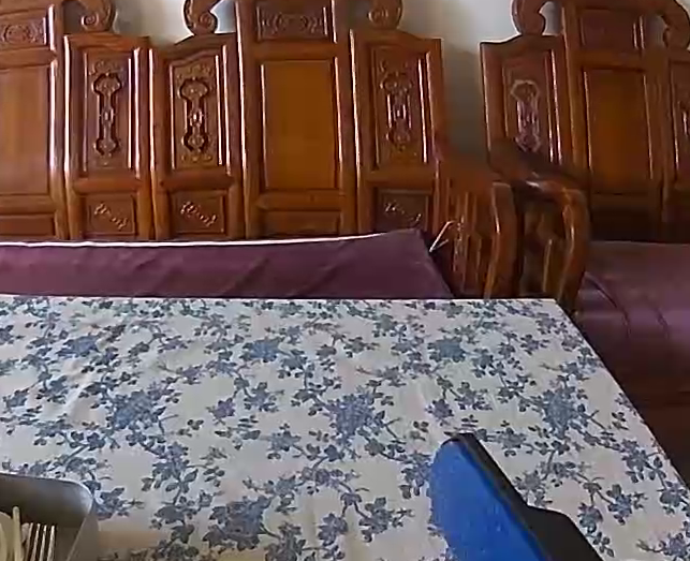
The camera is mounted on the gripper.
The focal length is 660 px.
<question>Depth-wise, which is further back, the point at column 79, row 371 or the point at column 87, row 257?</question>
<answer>point at column 87, row 257</answer>
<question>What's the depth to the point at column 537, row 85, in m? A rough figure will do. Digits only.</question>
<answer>1.5</answer>
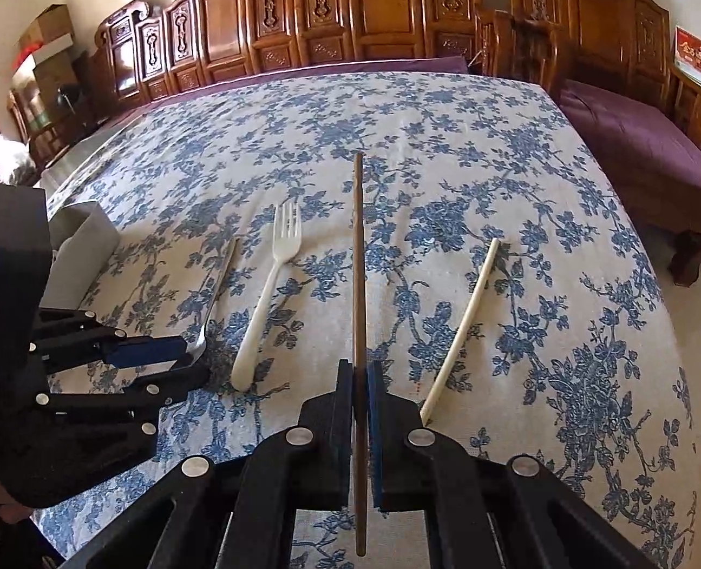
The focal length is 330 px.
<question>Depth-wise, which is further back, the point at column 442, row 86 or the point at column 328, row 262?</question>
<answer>point at column 442, row 86</answer>
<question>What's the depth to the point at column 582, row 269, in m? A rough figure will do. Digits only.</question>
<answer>0.2</answer>
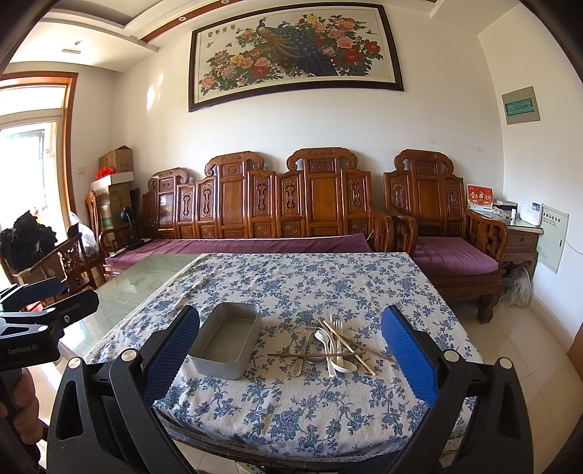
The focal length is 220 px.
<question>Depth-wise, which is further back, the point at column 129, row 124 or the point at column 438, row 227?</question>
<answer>point at column 129, row 124</answer>
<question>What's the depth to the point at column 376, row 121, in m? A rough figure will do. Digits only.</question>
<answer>1.4</answer>
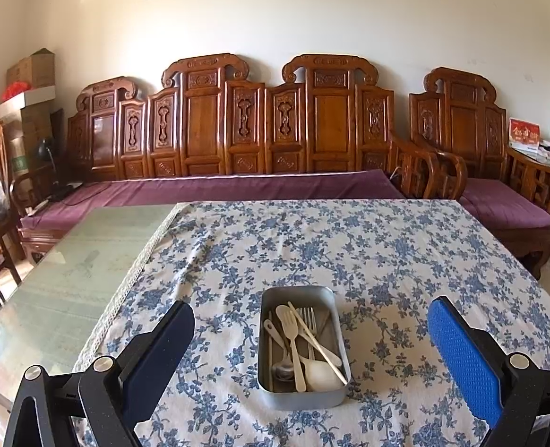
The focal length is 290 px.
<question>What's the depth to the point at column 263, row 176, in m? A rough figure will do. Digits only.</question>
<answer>1.5</answer>
